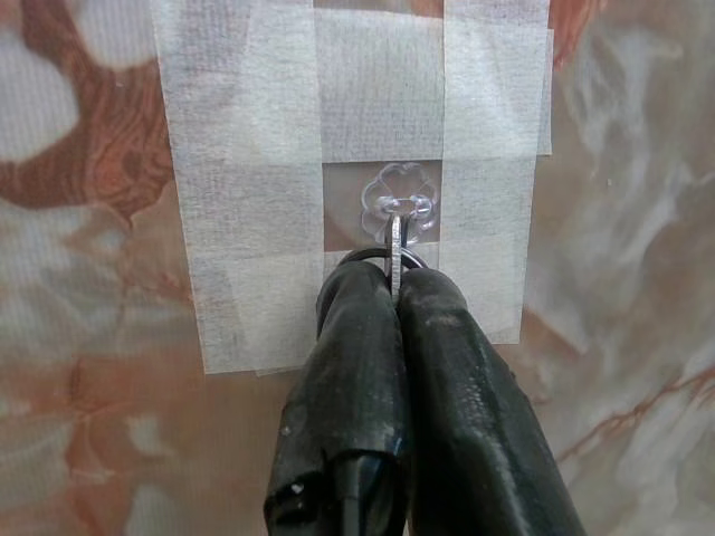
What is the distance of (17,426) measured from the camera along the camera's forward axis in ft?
0.351

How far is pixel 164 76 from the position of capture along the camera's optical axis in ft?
0.316

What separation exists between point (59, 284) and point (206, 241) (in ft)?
0.108

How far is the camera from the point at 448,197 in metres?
0.129

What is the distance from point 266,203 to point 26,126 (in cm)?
5.1

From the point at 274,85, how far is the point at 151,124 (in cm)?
2.9

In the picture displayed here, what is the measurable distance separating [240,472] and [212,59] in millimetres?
113

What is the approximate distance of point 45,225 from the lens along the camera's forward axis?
97 mm

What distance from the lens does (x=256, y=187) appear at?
10.9 cm

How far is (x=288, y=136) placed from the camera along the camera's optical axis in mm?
108

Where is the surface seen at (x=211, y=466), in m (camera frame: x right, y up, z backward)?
(-0.042, -0.058, -0.130)

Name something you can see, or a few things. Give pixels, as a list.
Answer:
- clear plastic hook (394, 206)
- thin metal key ring (394, 248)

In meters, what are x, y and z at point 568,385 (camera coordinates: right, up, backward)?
(0.083, -0.047, -0.175)

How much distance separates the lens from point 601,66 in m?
0.136

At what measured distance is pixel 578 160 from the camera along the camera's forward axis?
14.3 centimetres

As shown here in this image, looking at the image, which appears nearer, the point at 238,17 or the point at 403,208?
the point at 238,17

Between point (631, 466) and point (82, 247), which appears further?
point (631, 466)

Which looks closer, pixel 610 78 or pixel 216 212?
pixel 216 212
